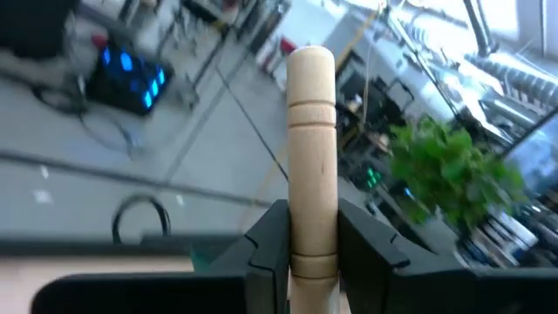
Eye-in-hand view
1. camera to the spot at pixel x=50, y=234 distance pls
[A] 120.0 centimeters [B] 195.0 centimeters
A
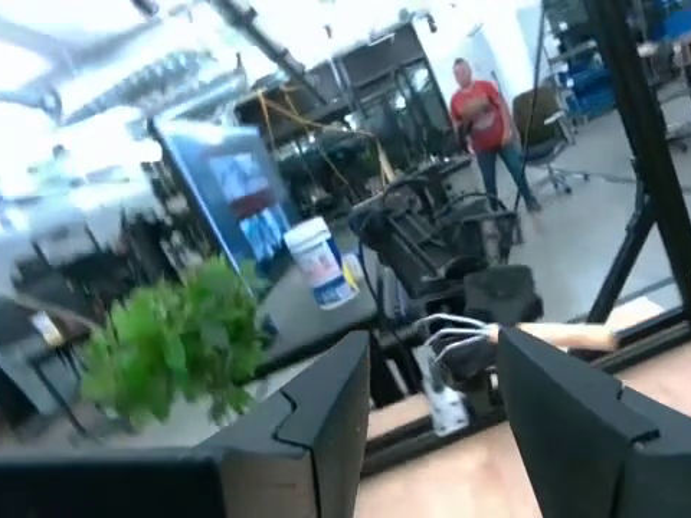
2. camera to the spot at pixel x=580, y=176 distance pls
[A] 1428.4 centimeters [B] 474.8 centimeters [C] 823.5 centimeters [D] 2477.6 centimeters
B
